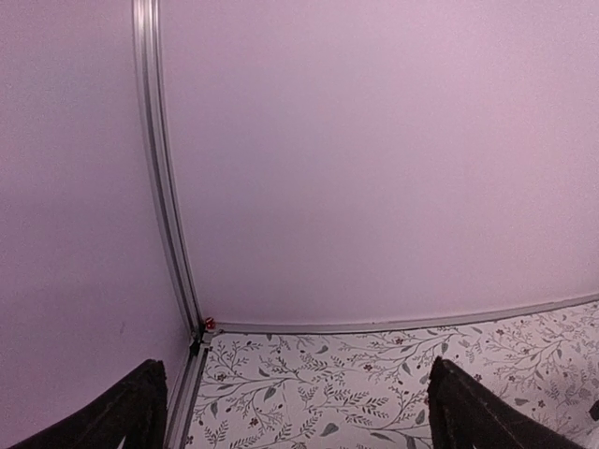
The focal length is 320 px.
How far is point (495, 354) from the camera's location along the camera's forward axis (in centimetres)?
51.1

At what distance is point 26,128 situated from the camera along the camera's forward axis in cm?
20.3

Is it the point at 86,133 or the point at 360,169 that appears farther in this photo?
the point at 360,169

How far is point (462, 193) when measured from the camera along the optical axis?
1.657 feet

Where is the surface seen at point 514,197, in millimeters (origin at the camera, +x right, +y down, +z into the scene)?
(412, -43, 507)

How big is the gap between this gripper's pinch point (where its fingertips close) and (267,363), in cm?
48.9

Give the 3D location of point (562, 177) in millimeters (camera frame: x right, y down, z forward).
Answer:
(534, -87, 484)

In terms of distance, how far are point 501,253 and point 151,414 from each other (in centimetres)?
66.7

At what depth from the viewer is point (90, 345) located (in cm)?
29.6

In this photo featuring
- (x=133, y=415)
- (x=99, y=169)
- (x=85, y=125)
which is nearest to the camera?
(x=133, y=415)

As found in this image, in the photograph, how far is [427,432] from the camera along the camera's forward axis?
15.49 inches

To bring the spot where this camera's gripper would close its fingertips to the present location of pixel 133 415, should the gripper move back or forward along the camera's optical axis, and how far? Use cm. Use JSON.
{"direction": "back", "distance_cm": 2.4}

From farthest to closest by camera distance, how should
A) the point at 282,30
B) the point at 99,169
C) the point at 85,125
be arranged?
the point at 282,30
the point at 99,169
the point at 85,125

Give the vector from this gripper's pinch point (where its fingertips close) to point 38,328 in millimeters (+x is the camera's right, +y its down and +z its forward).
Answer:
(-240, 49, 124)

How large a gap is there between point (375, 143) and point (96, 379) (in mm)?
506

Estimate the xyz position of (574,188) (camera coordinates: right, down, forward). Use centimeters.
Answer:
(58.5, -6.7, 49.4)

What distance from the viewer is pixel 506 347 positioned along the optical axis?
524mm

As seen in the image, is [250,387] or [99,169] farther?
[250,387]

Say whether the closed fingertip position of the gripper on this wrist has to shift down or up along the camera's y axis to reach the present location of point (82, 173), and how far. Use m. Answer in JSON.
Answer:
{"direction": "up", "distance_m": 0.104}

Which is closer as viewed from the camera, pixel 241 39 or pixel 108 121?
pixel 108 121

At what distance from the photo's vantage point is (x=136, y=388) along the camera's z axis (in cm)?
7.3

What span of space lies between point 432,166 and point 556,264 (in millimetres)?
443

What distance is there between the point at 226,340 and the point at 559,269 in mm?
776

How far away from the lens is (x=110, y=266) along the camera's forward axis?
35.7 cm

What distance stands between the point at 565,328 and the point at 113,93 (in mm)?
980

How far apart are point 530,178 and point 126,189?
0.683 m

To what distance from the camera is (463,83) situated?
0.424 m
